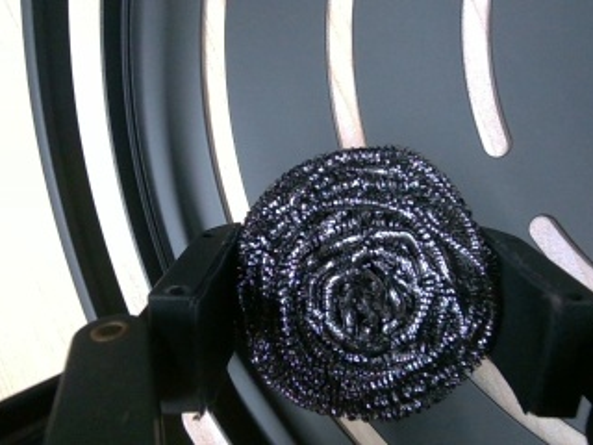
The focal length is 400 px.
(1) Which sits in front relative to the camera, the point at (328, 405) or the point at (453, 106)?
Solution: The point at (328, 405).
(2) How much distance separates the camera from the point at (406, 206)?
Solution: 7 centimetres.
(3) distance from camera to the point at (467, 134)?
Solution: Looks like 12 centimetres.
